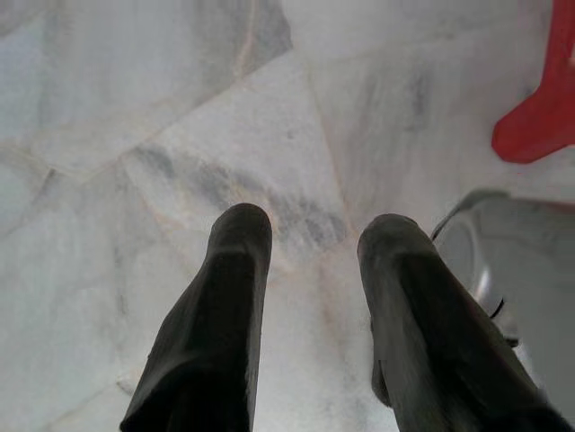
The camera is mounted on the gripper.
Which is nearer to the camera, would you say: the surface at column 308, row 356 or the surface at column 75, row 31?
surface at column 308, row 356

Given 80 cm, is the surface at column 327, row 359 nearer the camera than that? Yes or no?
Yes

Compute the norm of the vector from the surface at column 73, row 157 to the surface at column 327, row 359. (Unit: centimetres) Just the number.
55.3

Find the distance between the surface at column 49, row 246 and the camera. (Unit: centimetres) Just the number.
62.9

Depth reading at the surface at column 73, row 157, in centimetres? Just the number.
64.1

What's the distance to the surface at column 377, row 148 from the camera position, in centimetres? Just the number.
59.1

